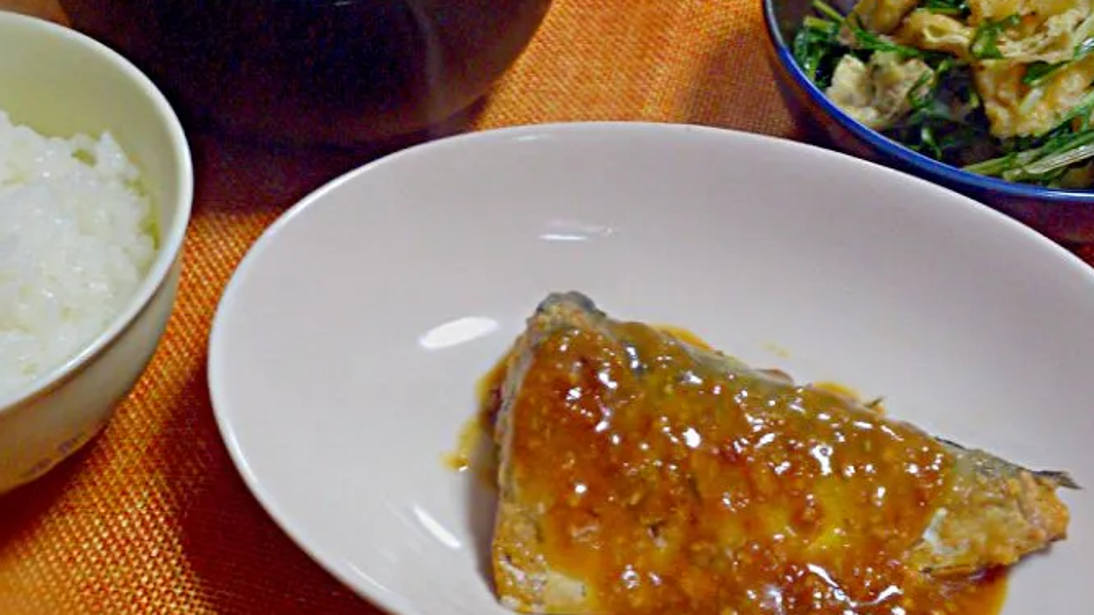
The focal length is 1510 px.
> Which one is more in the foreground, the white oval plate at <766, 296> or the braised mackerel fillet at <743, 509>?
The braised mackerel fillet.
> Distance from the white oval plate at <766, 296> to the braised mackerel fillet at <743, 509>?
3.1 in.
